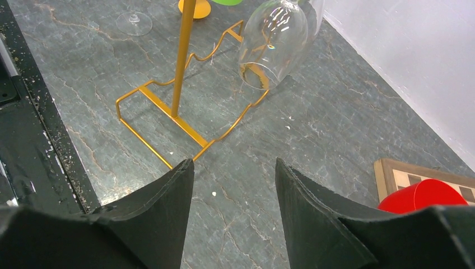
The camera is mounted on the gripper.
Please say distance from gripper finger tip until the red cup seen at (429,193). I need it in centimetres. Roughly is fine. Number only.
30
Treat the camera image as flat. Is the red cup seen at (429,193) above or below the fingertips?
below
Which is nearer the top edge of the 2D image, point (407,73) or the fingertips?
point (407,73)
